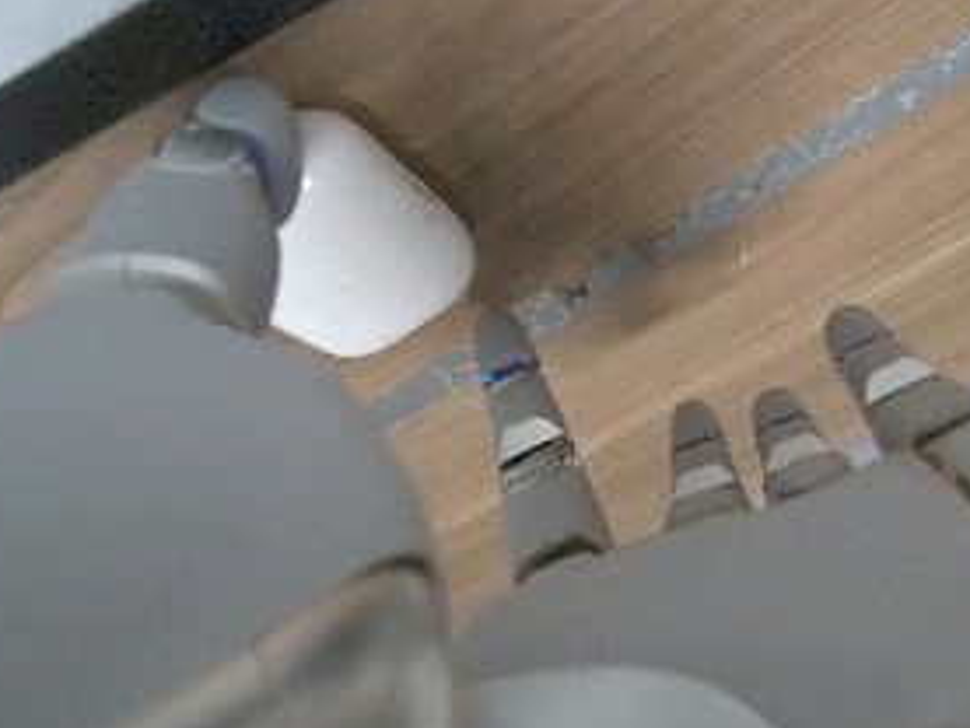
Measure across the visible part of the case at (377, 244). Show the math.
True size ≈ 4.4 cm
Opposite edges: (356, 355), (394, 156)
Apparent size = √((394 - 356)² + (355 - 156)²) = 203 px
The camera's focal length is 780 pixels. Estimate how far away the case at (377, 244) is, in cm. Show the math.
Distance from the camera = focal length · true size / apparent size = 780 · 4.4 / 203 = 16.9 cm
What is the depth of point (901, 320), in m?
0.316
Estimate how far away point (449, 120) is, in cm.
16.1
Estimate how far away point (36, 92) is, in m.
0.119
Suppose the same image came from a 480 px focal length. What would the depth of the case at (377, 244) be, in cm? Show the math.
Distance from the camera = focal length · true size / apparent size = 480 · 4.4 / 203 = 10.4 cm
